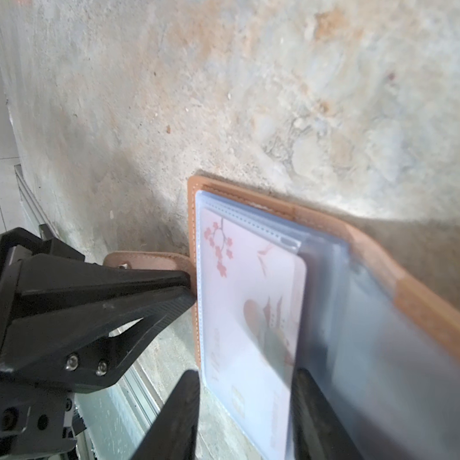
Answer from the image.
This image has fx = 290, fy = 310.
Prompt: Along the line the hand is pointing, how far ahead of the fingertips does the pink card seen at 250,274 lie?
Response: about 2.4 cm

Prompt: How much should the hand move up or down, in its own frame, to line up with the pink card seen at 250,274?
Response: up by 2.2 cm

